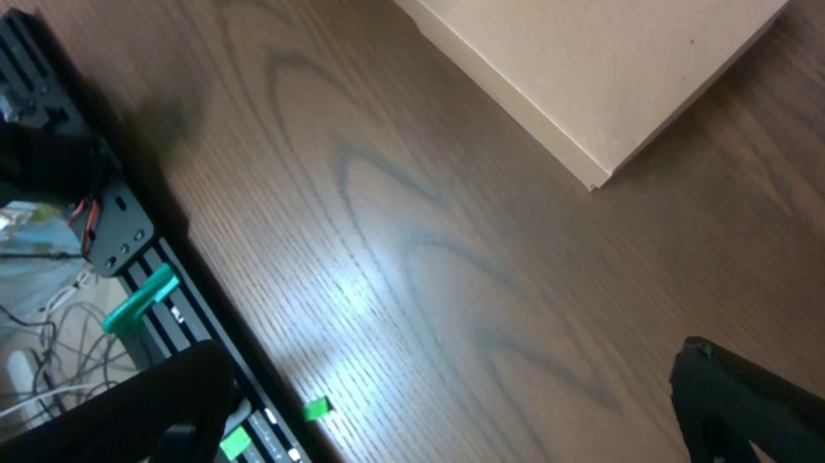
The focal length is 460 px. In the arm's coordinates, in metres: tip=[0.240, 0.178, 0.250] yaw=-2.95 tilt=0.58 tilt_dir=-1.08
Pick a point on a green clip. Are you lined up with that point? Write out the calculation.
Green clip: pixel (134, 301)
Where the gripper would land: (512, 293)
Gap right in the picture ≈ -0.312 m
Gap up in the picture ≈ -0.013 m
Picture right, in the arm's axes = (cos(yaw), sin(yaw)) = (cos(-2.95), sin(-2.95)) = (-0.982, -0.190)
Picture up, in the arm's axes = (-sin(yaw), cos(yaw)) = (0.190, -0.982)
Move = gap right × picture right + gap up × picture up = -0.312 × (-0.982, -0.190) + (-0.013) × (0.190, -0.982) = (0.304, 0.072) m
New position = tip + move = (0.240, 0.178) + (0.304, 0.072) = (0.544, 0.250) m
Distance to move = √(0.304² + 0.072²) = 0.312 m
Lined up (within 0.02 m)? 0.312 ≥ 0.02, so no
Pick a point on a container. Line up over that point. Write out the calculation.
Container: pixel (592, 48)
Where the gripper would land: (512, 293)
Gap right in the picture ≈ 0.051 m
Gap up in the picture ≈ 0.141 m
Picture right, in the arm's axes = (cos(yaw), sin(yaw)) = (cos(-2.95), sin(-2.95)) = (-0.982, -0.190)
Picture up, in the arm's axes = (-sin(yaw), cos(yaw)) = (0.190, -0.982)
Move = gap right × picture right + gap up × picture up = 0.051 × (-0.982, -0.190) + 0.141 × (0.190, -0.982) = (-0.023, -0.148) m
New position = tip + move = (0.240, 0.178) + (-0.023, -0.148) = (0.217, 0.030) m
Distance to move = √((-0.023)² + (-0.148)²) = 0.150 m
Already lined up (within 0.02 m)? 0.150 ≥ 0.02, so no
